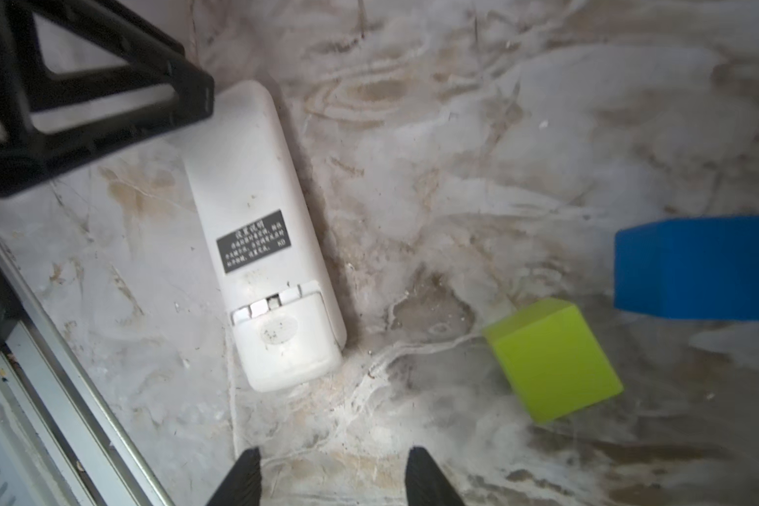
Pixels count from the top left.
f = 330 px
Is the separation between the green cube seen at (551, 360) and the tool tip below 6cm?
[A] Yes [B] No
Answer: B
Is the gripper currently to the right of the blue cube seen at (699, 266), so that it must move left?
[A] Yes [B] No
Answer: B
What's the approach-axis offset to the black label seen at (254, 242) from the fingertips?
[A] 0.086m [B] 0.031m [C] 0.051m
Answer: A
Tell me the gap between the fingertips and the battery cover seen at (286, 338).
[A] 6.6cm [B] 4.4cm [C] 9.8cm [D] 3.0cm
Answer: A
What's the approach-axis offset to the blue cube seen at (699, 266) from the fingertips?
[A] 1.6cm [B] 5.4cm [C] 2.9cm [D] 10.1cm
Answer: C
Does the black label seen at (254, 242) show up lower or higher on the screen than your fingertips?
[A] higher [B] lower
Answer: A
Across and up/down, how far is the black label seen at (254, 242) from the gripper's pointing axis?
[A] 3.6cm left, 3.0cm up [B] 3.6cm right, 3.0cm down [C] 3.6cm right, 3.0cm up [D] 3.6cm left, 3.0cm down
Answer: A
